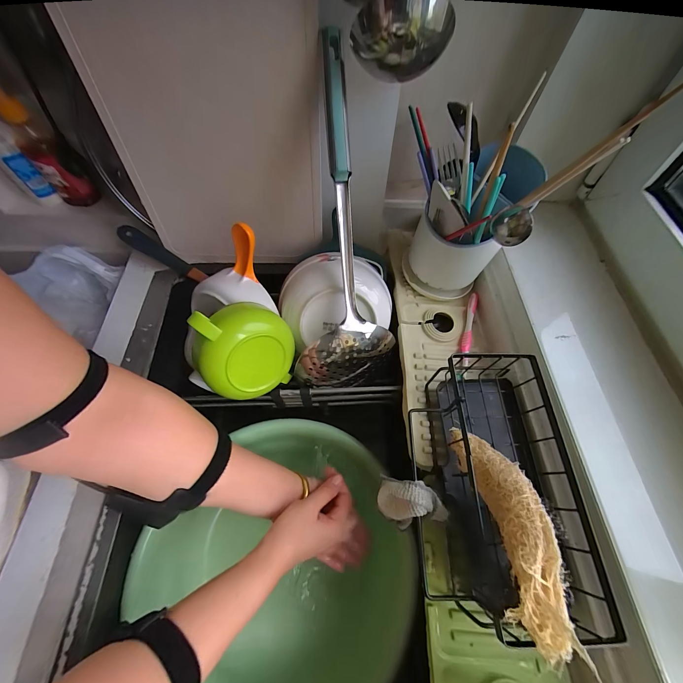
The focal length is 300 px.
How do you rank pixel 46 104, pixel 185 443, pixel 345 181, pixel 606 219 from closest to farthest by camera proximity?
pixel 185 443, pixel 345 181, pixel 46 104, pixel 606 219

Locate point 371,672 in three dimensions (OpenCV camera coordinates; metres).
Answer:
(0.035, 0.387, 0.351)

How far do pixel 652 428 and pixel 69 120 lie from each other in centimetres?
90.4

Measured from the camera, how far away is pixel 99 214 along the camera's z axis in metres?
0.541

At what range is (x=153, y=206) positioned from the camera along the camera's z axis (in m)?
0.423

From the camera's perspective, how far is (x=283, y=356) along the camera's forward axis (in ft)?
1.233

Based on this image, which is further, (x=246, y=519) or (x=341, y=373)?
(x=246, y=519)

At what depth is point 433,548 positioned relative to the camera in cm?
32.1

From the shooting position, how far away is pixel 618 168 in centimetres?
40.6

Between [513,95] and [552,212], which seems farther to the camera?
[552,212]

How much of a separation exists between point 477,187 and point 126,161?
43.8 centimetres

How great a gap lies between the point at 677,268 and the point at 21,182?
1107 mm

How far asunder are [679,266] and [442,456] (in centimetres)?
52.8

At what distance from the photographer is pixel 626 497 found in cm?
45.9

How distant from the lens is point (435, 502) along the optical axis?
0.288m

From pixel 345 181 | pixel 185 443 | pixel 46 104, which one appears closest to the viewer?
pixel 185 443

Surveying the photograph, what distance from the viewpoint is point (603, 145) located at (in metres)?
0.258

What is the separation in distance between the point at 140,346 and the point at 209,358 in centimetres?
16.7

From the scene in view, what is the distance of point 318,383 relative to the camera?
41.9 centimetres

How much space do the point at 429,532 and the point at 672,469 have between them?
38.8cm

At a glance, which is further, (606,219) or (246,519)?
(246,519)

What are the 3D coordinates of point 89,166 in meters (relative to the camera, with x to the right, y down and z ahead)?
(-0.344, -0.239, 0.410)

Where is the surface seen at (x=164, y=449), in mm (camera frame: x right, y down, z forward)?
(-155, 95, 262)
